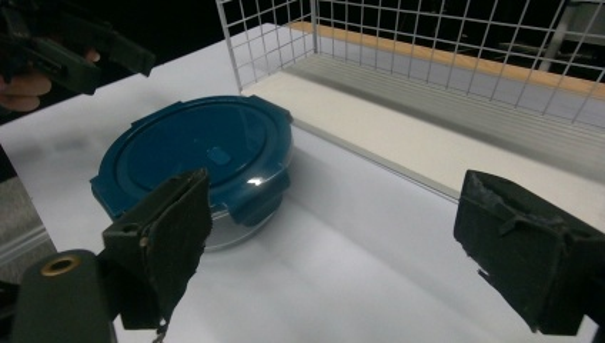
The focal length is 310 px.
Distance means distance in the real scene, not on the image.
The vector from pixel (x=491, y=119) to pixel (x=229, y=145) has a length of 267 mm.
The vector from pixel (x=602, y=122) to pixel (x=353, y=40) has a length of 365 mm.
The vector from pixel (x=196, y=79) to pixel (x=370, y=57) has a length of 274 mm.
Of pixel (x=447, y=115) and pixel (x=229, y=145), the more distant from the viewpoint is pixel (x=447, y=115).
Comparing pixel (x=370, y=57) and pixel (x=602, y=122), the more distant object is pixel (x=370, y=57).
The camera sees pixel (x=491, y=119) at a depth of 318 mm.
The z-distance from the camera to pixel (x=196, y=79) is 487 mm.
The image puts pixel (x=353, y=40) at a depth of 547 mm.
